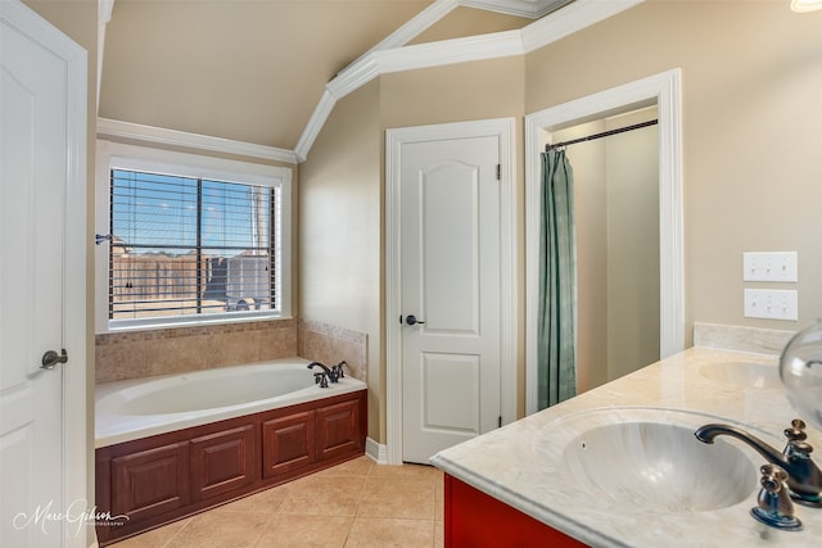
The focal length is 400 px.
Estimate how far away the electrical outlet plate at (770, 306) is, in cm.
155.1
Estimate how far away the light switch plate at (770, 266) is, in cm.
155.3
